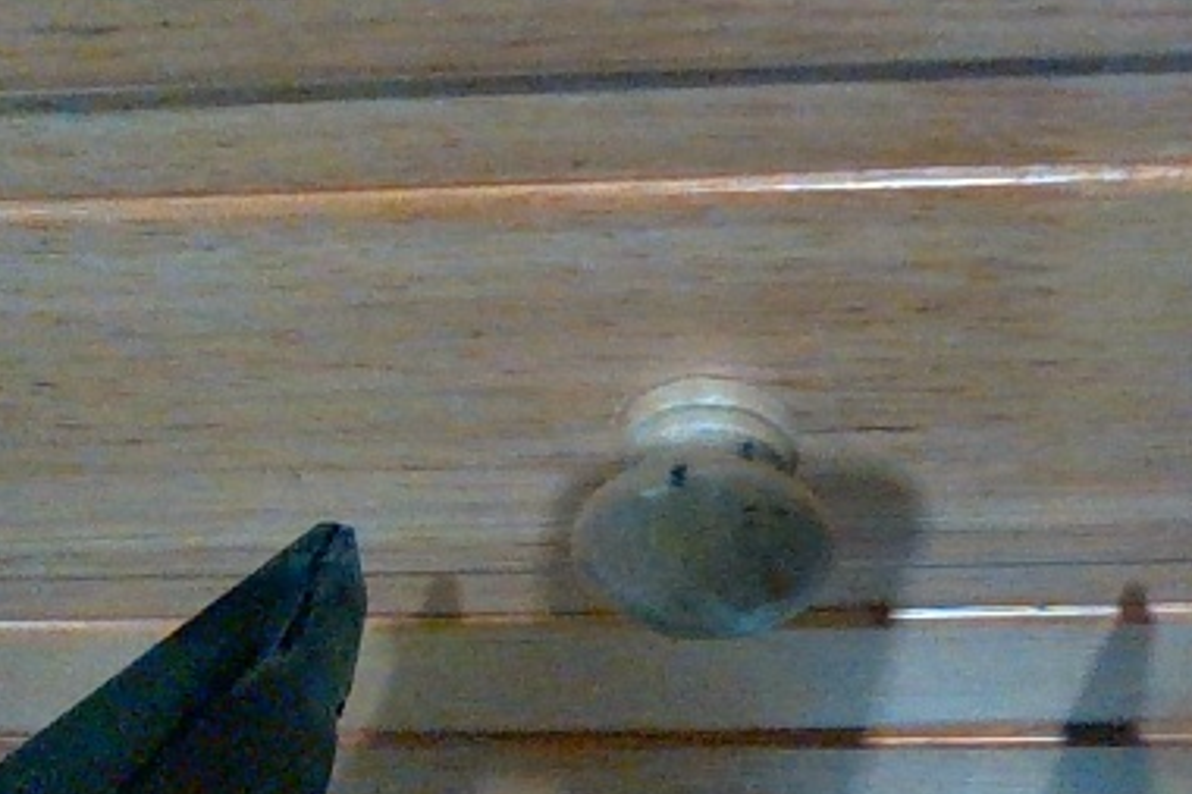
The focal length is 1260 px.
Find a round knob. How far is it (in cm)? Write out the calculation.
Location: (707, 541)
Edge pixels: (662, 628), (773, 399)
Size in pixels = sqrt((773 - 662)^2 + (628 - 399)^2) = 254 px
Real size: about 2.3 cm
Distance = focal length * real size / size in pixels = 1260 * 2.3 / 254 = 11.4 cm
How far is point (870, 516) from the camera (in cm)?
13.2
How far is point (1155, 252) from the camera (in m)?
0.104
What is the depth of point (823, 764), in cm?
17.7
